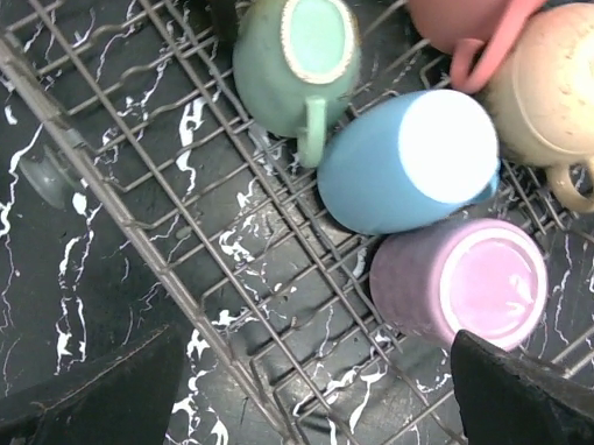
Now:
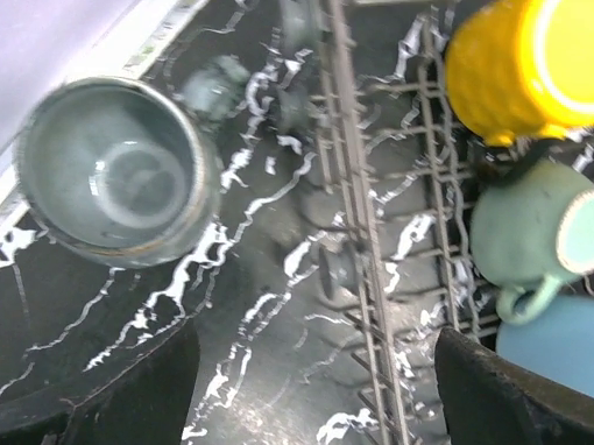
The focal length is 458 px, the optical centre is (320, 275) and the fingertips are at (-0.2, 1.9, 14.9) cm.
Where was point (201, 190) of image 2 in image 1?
out of view
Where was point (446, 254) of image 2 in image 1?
[228, 128]
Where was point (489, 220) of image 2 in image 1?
[241, 73]
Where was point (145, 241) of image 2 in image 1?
out of view
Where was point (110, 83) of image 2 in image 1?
out of view
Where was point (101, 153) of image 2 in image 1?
out of view
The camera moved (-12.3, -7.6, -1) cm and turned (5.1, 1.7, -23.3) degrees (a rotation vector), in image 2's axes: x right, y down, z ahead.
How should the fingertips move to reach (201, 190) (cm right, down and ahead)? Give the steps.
Same point in image 1: out of view, so can't triangulate
Depth ≈ 21.4 cm
Right of the camera = (x - centre x) · depth / focal length = (201 - 320) · 21.4 / 458 = -5.6 cm
Down from the camera = (y - centre y) · depth / focal length = (190 - 275) · 21.4 / 458 = -4.0 cm
Offset = (right, down, depth) - fingertips = (-5.6, -4.0, 21.4) - (-0.2, 1.9, 14.9) = (-5.4, -5.9, 6.5) cm
Is that point where the fingertips would close? no
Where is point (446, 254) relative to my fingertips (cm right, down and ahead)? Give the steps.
Same point in image 1: (228, 128)
Lens distortion: small
Corrected for the turn = (228, 128) rotated by (-5.1, -1.7, 23.3) degrees = (273, 144)
Shift in x = 273 - 446 = -173 px
Pixels from centre = 273 - 320 = -47 px
Depth = (focal length · move right - pixels from centre · move ahead) / shift = (458 · (-12.3) - (-47) · (-1)) / (-173) = (-5633.4 - 47) / (-173) = -5680.4 / (-173) = 32.8 cm
Right of the camera = (x - centre x) · depth / focal length = (446 - 320) · 32.8 / 458 = 9.0 cm
Down from the camera = (y - centre y) · depth / focal length = (254 - 275) · 32.8 / 458 = -1.5 cm
Offset = (right, down, depth) - fingertips = (9.0, -1.5, 32.8) - (-0.2, 1.9, 14.9) = (9.2, -3.4, 17.9) cm
Is that point where the fingertips would close? no
